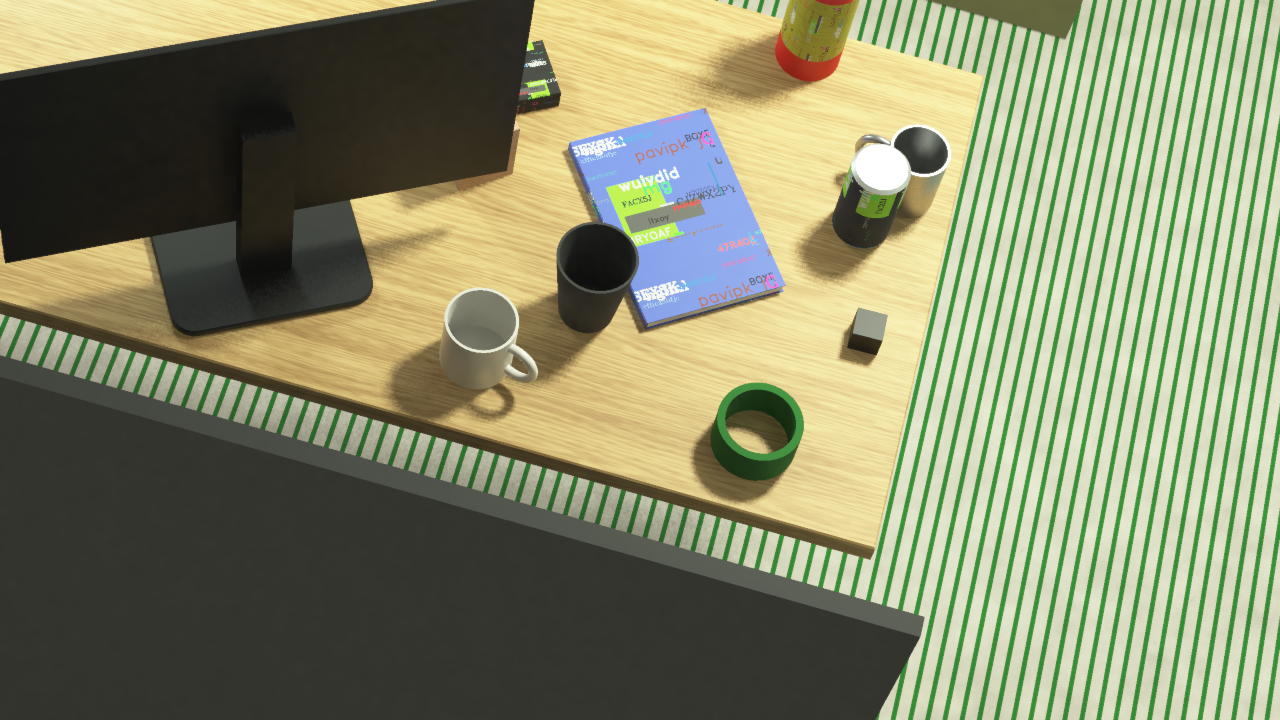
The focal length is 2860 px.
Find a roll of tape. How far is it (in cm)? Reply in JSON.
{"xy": [769, 405], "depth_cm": 305.9}
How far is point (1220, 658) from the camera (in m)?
4.03
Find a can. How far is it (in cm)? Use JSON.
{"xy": [871, 195], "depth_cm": 309.2}
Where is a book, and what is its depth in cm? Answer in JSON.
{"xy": [678, 216], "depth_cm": 316.4}
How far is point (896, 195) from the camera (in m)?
3.10
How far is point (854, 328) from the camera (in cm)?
310.2
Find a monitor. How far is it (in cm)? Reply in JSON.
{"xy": [258, 149], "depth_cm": 284.6}
